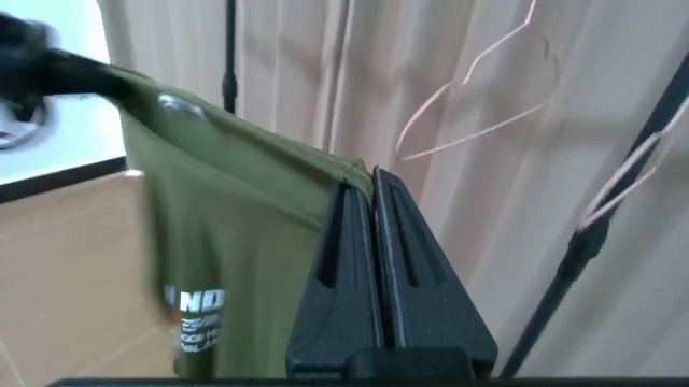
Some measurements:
In this image, which is closer: the spot at pixel [616, 66] or the spot at pixel [532, 285]?
The spot at pixel [616, 66].

Could you estimate how far the spot at pixel [371, 62] is from the camera (millimetres)?
Around 809 mm.

Determine the distance from the spot at pixel [48, 235] to the spot at pixel [107, 274]. (Unit: millimetres)
Around 378 mm.

The spot at pixel [616, 66] is how far from the spot at pixel [492, 299] (millimetres)?
Around 609 mm.

Hey, which is nearer the camera, the spot at pixel [495, 98] or the spot at pixel [48, 235]?
The spot at pixel [495, 98].

How far away does the spot at pixel [492, 299] sit from the point where this was shot (millimetres)?
Around 935 mm.

Distance from the spot at pixel [495, 98] to the spot at pixel [371, 62] (millimetres)?
Around 284 mm.

Please tell me the depth of the spot at pixel [107, 274] as seen from the camera. (Unit: millimetres)
Around 1285 mm.

